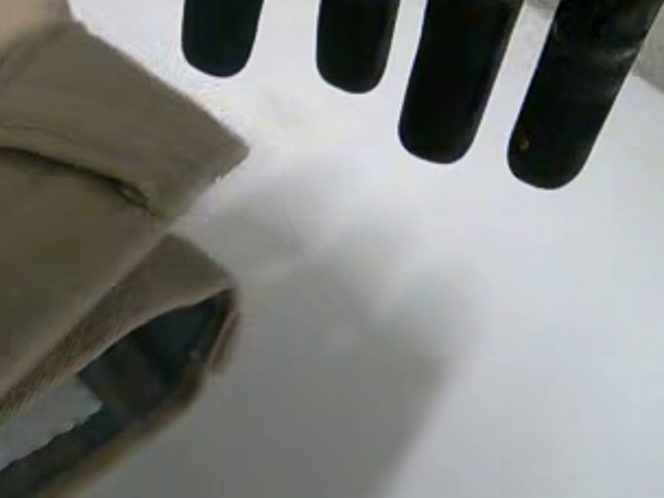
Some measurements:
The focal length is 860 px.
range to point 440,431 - 7in
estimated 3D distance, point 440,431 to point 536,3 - 17in
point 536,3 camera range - 22in
